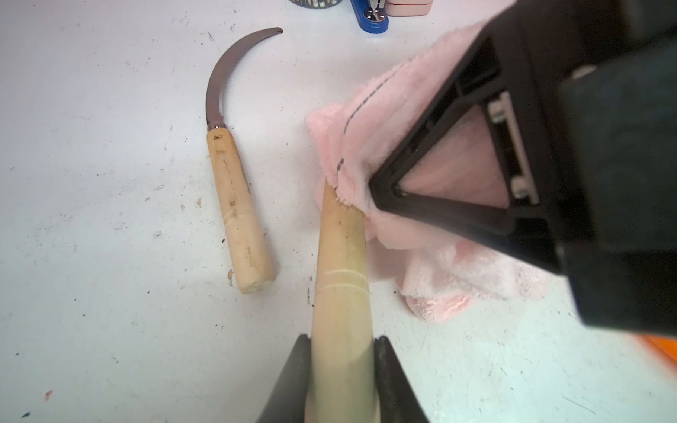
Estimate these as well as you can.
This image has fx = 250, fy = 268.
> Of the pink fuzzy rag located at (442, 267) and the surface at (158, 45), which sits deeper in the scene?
The surface at (158, 45)
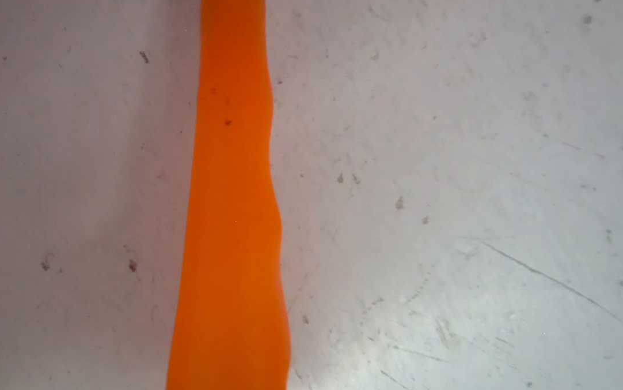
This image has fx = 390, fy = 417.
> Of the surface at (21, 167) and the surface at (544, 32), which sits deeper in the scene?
The surface at (544, 32)
